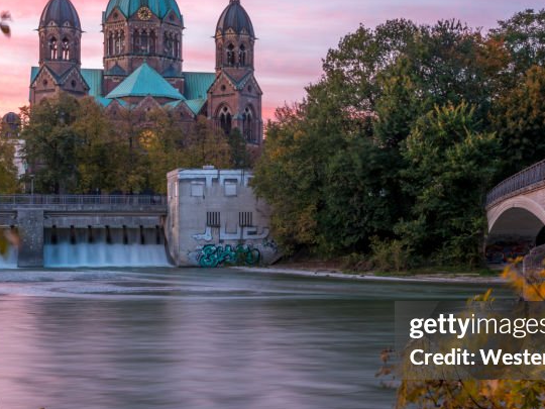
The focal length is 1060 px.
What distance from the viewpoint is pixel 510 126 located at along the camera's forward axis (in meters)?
64.2

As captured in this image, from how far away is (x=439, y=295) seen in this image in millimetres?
46603

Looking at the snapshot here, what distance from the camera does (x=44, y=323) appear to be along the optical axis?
34052mm

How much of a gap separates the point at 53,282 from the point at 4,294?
10.8m

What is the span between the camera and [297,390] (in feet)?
67.9

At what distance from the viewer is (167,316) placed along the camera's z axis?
37.1 meters

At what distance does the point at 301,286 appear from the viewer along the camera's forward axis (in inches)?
2184

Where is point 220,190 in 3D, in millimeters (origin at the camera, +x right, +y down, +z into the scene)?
(-3883, -1054, 79568)

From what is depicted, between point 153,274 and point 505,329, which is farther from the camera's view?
point 153,274

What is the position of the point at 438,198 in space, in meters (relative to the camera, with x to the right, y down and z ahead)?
(9.84, -0.36, 62.74)

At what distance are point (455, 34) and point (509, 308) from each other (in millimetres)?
62666

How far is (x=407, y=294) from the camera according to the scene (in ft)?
157

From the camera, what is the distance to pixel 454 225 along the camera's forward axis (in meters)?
62.8

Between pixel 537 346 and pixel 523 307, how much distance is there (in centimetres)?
25

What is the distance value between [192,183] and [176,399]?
60317mm

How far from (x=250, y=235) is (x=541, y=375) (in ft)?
241

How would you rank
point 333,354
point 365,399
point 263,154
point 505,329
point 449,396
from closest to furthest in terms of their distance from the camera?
1. point 449,396
2. point 505,329
3. point 365,399
4. point 333,354
5. point 263,154

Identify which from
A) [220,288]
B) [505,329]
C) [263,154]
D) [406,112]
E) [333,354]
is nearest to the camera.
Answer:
[505,329]

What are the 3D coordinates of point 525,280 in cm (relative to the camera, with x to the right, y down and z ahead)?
(122, 37, 511)

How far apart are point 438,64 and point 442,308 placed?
3288 cm

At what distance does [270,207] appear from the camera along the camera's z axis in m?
77.5

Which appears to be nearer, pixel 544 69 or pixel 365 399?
pixel 365 399
